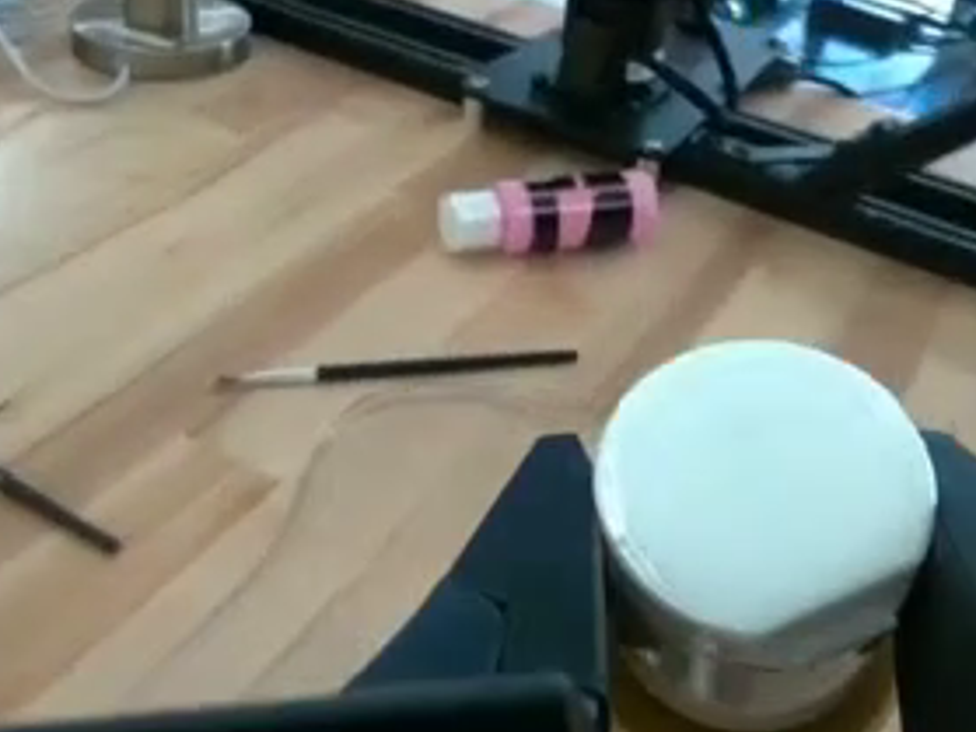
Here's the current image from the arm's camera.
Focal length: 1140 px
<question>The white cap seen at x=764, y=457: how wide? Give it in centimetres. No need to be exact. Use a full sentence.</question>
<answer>From the image, the width of the white cap seen at x=764, y=457 is estimated at 3 cm.</answer>
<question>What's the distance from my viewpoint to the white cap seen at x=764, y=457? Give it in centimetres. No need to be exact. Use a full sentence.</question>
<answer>The photo places the white cap seen at x=764, y=457 at a depth of 9 cm.</answer>
